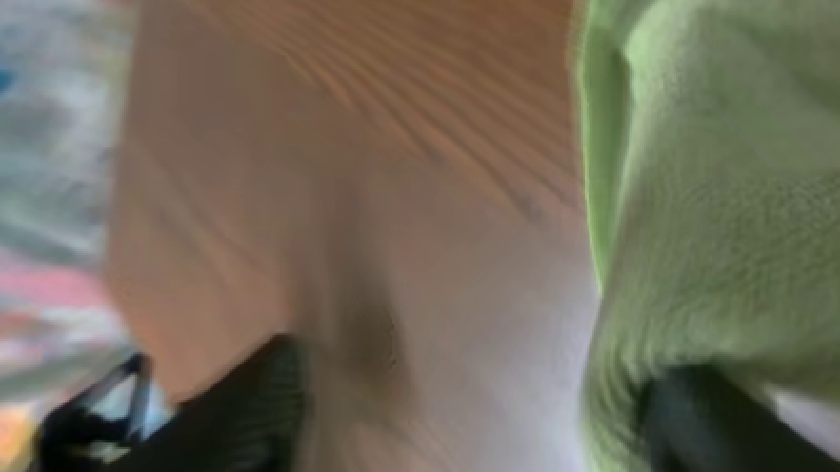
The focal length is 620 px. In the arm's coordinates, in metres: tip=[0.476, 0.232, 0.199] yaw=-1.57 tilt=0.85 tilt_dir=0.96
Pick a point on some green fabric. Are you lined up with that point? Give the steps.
Green fabric: pixel (831, 21)
Spot straight below the gripper: (813, 247)
Error right in the image ≈ 0.009 m
Error up in the image ≈ 0.086 m
Image right, in the arm's axes = (cos(yaw), sin(yaw)) = (cos(-1.57), sin(-1.57)) = (0.001, -1.000)
Image up, in the arm's axes = (-sin(yaw), cos(yaw)) = (1.000, 0.001)
Move = error right × image right + error up × image up = 0.009 × (0.001, -1.000) + 0.086 × (1.000, 0.001) = (0.086, -0.009) m
Target = tip + move = (0.476, 0.232) + (0.086, -0.009) = (0.562, 0.223) m
Distance to move = √(0.086² + (-0.009)²) = 0.086 m
Lined up (within 0.02 m)? 0.086 ≥ 0.02, so no
